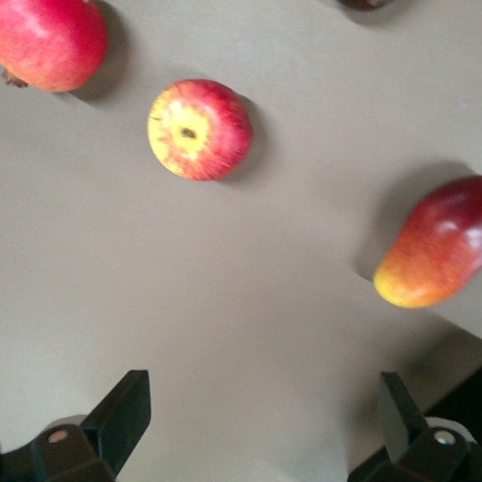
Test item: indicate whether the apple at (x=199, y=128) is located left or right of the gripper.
Left.
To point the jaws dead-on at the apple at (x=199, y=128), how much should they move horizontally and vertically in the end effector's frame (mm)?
50 millimeters to the left, 132 millimeters up.
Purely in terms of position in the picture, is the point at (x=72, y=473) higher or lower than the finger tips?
Lower.
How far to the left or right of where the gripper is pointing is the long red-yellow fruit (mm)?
126 millimeters to the right.
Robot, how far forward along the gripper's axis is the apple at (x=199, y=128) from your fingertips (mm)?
Roughly 110 millimeters.
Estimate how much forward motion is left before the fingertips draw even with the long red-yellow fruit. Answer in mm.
Roughly 115 millimeters.
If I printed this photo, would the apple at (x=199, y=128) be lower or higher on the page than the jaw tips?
Higher.
